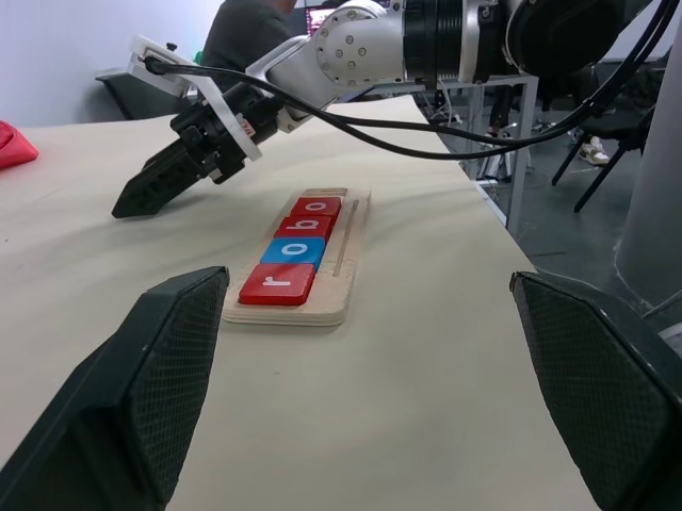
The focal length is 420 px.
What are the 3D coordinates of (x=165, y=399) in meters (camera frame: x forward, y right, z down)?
(0.066, -0.028, 0.023)

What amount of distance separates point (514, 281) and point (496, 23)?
21.5cm

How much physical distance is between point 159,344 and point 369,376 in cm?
11.1

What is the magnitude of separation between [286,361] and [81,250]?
0.201 m

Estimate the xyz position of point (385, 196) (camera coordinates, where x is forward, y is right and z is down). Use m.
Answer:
(0.330, 0.034, -0.048)

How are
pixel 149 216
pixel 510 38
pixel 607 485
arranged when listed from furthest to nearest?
pixel 149 216
pixel 510 38
pixel 607 485

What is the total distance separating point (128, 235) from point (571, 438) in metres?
0.306

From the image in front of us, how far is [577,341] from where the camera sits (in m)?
0.074

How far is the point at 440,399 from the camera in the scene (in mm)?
148

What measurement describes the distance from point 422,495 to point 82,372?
0.315ft

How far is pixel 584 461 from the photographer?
2.85 inches

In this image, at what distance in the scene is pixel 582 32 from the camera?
0.763 ft

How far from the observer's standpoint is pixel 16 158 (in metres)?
0.511

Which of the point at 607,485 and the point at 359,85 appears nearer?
the point at 607,485

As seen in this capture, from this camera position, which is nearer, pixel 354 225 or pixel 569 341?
pixel 569 341

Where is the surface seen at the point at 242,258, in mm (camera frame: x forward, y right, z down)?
(268, -64, 1)

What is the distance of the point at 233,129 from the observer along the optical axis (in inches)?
11.56

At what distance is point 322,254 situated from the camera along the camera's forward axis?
23.8 centimetres

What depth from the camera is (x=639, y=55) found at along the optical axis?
0.803 feet

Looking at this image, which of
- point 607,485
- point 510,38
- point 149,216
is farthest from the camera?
point 149,216

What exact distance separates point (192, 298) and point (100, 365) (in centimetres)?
2.2

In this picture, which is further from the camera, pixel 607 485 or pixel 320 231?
pixel 320 231

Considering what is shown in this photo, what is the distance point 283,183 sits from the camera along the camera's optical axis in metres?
0.368
